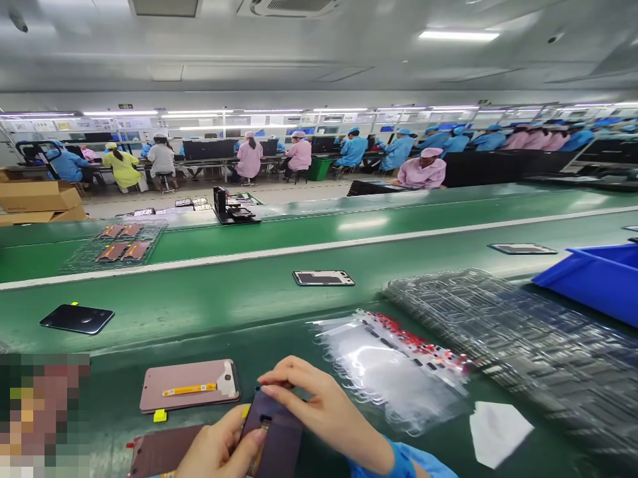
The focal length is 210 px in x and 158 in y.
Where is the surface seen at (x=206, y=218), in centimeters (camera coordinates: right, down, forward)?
(-54.5, -14.7, 98.6)

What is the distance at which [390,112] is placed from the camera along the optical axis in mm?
5571

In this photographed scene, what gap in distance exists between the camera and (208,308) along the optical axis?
18.57 inches

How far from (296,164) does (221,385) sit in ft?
16.827

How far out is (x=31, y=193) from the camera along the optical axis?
3.103 feet

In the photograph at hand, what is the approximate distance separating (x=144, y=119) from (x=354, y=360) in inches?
183.80

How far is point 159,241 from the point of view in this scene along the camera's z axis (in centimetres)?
67.3

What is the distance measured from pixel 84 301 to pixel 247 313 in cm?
44.5

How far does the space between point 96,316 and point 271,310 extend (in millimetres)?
439

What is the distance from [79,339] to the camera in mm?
282

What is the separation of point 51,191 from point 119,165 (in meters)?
2.221

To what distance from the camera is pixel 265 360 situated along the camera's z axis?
39.8 centimetres

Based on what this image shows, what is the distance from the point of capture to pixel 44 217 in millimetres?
972

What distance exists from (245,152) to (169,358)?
431.2 centimetres

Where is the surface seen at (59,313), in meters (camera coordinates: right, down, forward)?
(-0.602, 0.252, 0.302)

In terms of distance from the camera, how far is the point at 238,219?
0.991 m

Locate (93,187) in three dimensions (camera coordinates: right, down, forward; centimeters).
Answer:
(-464.0, -158.9, 305.7)

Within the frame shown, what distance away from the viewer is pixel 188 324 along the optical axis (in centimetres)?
40.8
